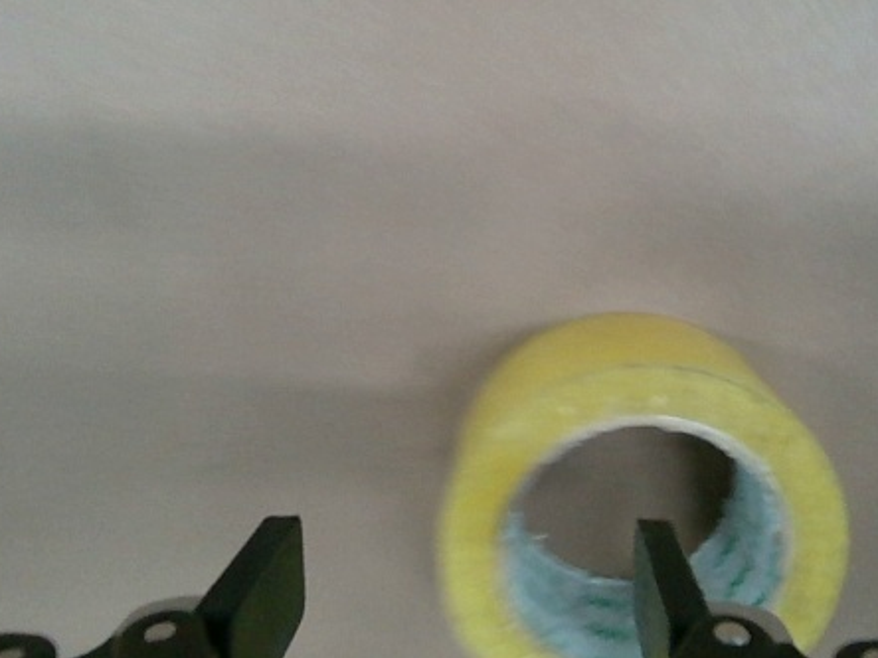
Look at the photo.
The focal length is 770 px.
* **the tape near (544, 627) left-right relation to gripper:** right
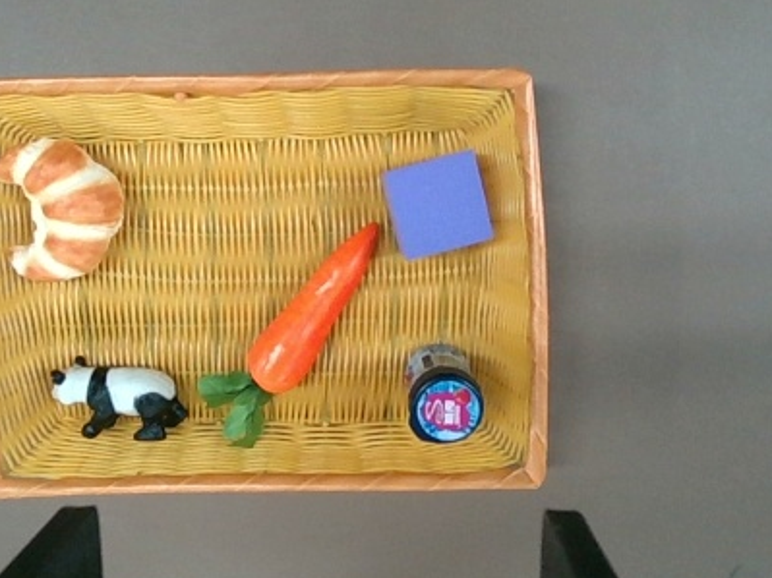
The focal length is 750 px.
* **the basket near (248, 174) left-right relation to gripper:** left
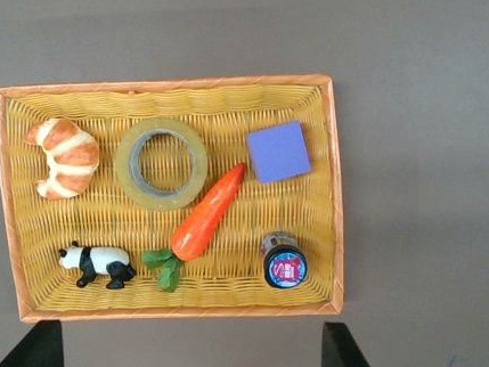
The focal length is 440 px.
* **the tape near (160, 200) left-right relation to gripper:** left
